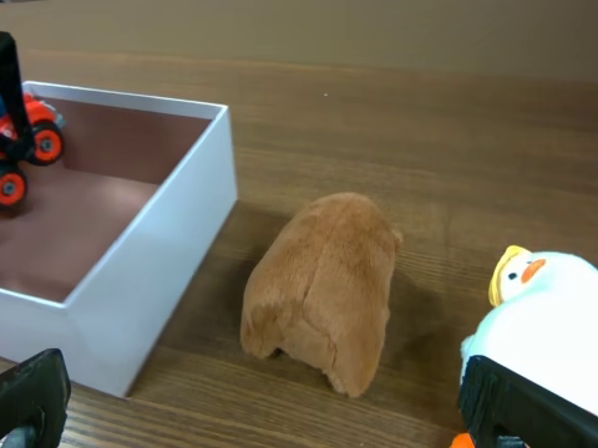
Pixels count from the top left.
my fingertips and the brown plush near (315,309), less than 5 cm apart? True or false?
Answer:
false
Determine the axial distance between the fingertips and the white penguin-like toy near (578,340). Reply in plain English.
Answer:
Close to 6.3 cm.
Give the lateral move that would center the gripper on the white penguin-like toy near (578,340). Reply in plain English.
Answer:
That's 13.0 cm to the right.
